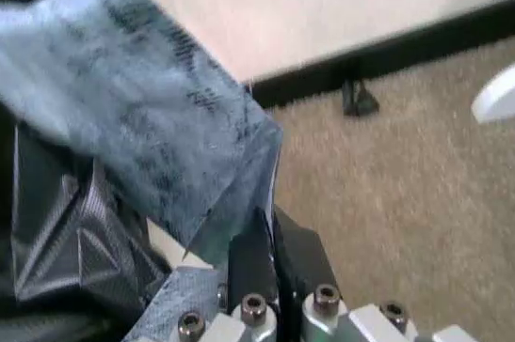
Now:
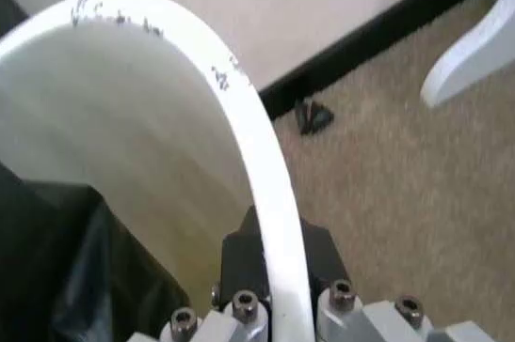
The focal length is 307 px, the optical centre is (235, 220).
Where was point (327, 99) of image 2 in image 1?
[375, 88]
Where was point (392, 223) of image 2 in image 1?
[420, 218]
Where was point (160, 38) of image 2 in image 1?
out of view
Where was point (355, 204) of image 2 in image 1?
[387, 191]
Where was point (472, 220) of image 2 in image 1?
[502, 236]
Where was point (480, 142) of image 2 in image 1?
out of view
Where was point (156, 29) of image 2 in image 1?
out of view
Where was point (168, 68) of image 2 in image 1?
out of view
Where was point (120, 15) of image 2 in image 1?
out of view
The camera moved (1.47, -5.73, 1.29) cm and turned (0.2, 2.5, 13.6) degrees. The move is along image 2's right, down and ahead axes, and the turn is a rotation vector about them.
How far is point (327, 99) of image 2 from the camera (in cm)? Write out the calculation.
In image 1: (375, 88)
Lens distortion: small, but non-square pixels can throw off triangulation
Estimated depth ≈ 49.0 cm
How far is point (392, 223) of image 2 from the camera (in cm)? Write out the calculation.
In image 1: (420, 218)
Lens distortion: small
Corrected for the turn = (420, 218) rotated by (-0.2, -2.5, -13.6) degrees = (397, 178)
Parallax in y = 178 − 223 = -45 px
Pixels from centre = 178 − 220 = -42 px
Depth = (focal length × move down − pixels from centre × move ahead) ÷ parallax = (307 × (-5.73) − (-42) × 1.29) ÷ (-45) = (-1759.11 − (-54.18)) ÷ (-45) = -1704.93 ÷ (-45) = 37.9 cm
